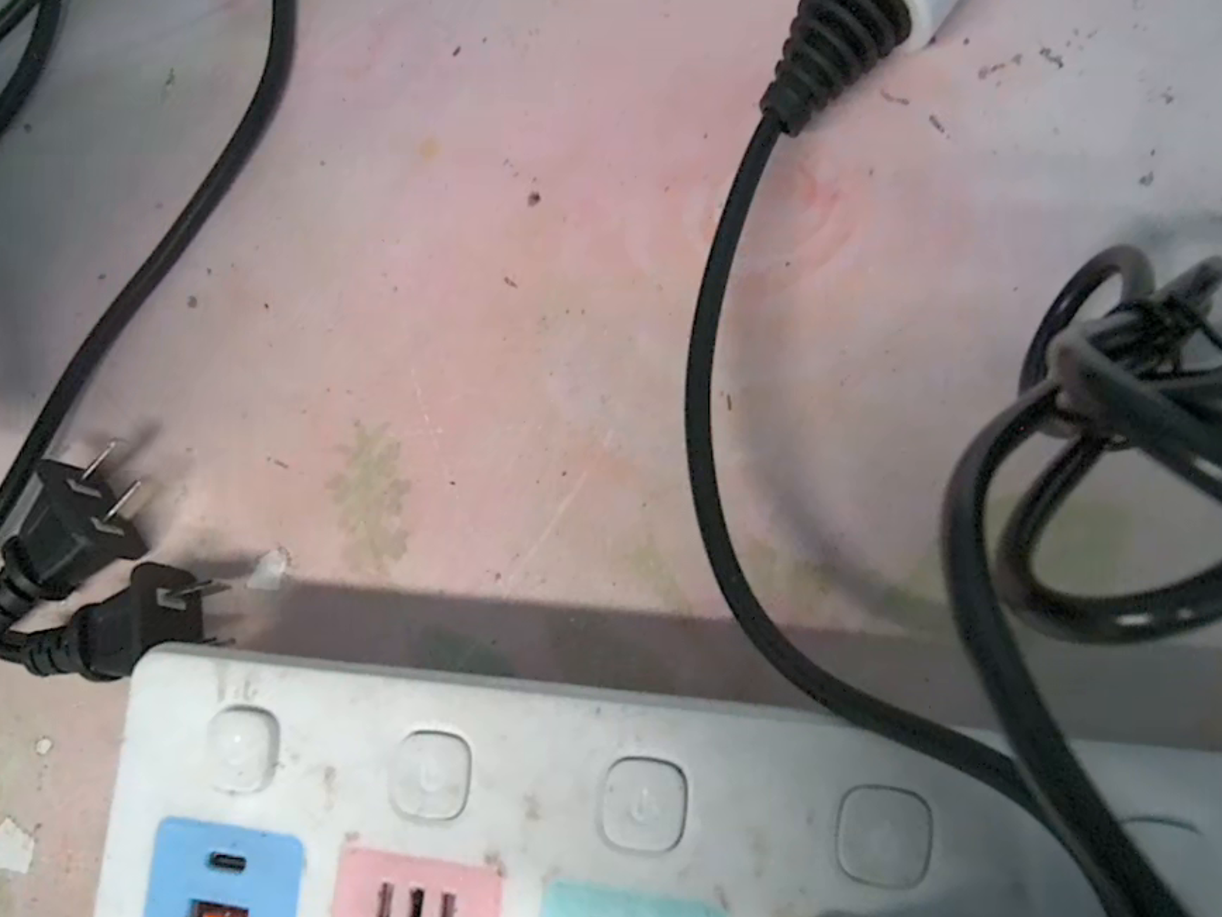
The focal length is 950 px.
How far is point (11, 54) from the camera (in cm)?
28.2
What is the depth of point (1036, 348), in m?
0.194
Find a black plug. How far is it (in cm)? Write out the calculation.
Pixel: (155, 610)
Edges: (31, 671), (213, 581)
Apparent size = sqrt((213 - 31)^2 + (671 - 581)^2) = 203 px
Actual size ≈ 4.6 cm
Distance from the camera = focal length * actual size / apparent size = 950 * 4.6 / 203 = 21.5 cm
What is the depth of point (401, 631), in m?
0.221
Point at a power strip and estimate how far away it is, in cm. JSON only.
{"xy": [455, 897], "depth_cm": 17.9}
